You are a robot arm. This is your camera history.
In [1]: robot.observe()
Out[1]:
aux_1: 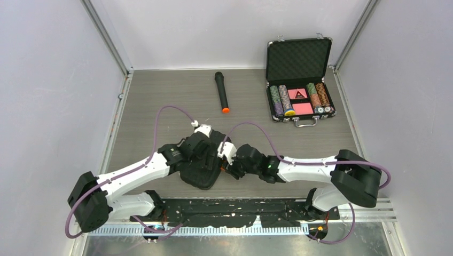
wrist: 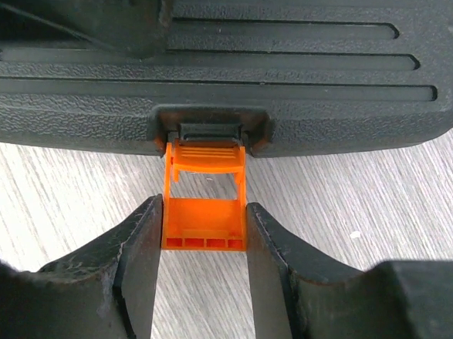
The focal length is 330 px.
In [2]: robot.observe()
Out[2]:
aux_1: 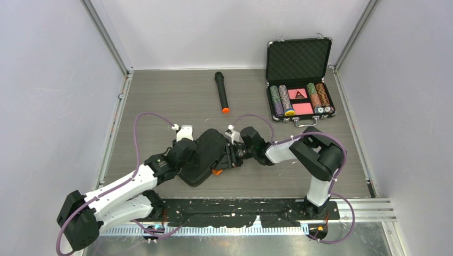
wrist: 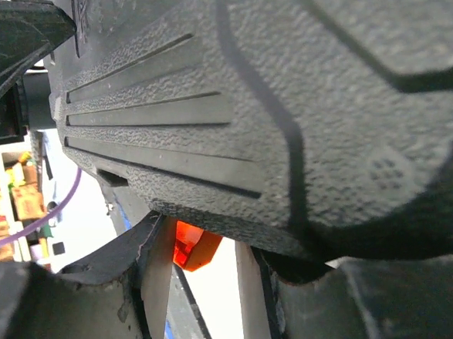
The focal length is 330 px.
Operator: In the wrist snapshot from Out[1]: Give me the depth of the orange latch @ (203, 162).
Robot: 140 mm.
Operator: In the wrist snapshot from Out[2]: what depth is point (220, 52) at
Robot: 73 mm.
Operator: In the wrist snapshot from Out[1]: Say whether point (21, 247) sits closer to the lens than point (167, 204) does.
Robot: No.
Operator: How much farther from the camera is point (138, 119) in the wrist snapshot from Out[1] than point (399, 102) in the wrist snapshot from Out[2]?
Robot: 69 mm.
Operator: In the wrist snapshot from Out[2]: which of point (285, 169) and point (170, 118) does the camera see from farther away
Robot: Point (170, 118).
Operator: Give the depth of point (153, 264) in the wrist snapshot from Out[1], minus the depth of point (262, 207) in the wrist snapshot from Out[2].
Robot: 38 mm.
